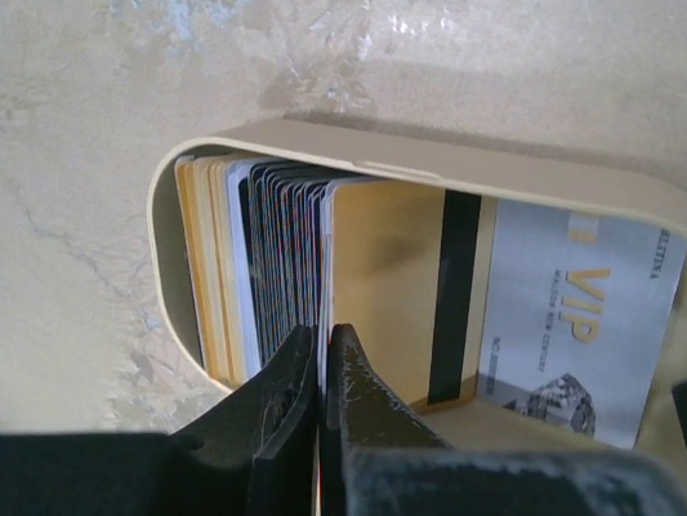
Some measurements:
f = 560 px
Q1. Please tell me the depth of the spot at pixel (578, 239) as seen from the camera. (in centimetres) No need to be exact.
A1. 16 centimeters.

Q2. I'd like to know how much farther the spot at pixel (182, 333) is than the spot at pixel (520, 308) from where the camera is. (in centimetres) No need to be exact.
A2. 3 centimeters.

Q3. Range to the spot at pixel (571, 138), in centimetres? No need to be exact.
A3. 16 centimeters.

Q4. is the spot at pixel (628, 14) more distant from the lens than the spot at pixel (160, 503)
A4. Yes.

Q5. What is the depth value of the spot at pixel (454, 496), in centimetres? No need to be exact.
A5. 3 centimeters.

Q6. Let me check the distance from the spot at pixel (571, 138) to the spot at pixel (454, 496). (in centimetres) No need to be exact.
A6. 15 centimeters.

